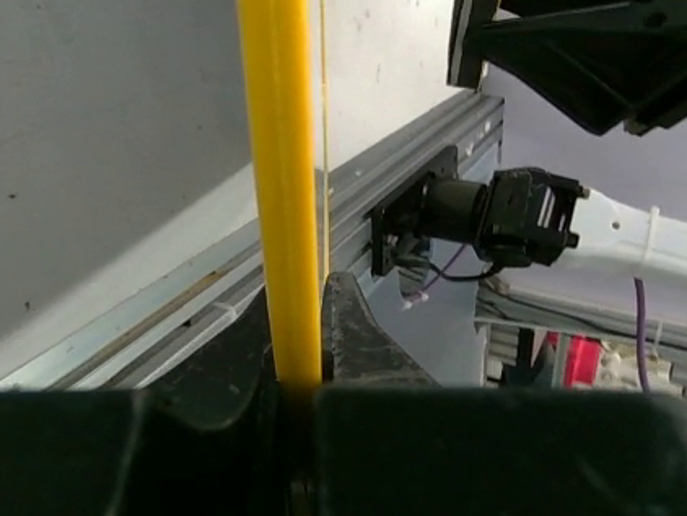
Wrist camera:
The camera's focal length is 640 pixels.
Query: Find the real distance, not the image one, between pixel column 575, row 358 and pixel column 129, row 160.
Result: 59.5 inches
Query: Quick one: depth of pixel column 676, row 150?
Result: 30.6 inches
Query: I need to know which of pixel column 494, row 189 and pixel column 365, row 26 is farther from the camera.
Result: Pixel column 494, row 189
